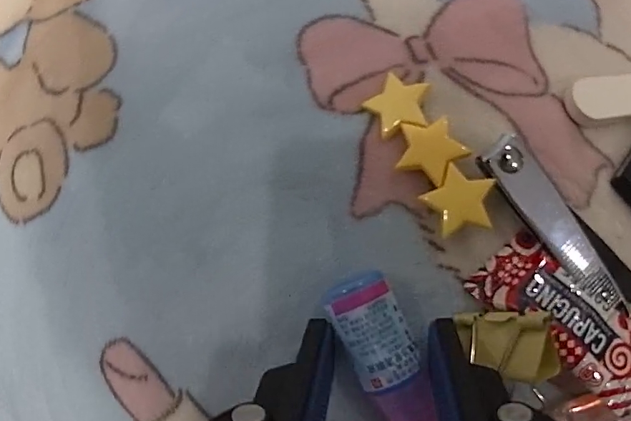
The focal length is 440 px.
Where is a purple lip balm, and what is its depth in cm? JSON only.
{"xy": [360, 305], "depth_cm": 10.3}
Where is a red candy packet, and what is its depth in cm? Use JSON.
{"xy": [603, 346], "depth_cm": 10.5}
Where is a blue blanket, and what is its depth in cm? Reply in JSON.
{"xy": [126, 182], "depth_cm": 11.4}
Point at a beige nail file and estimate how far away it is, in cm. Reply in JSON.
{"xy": [611, 98], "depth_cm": 12.7}
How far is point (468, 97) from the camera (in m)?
0.13
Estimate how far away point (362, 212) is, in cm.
12.0
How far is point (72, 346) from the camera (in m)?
0.10
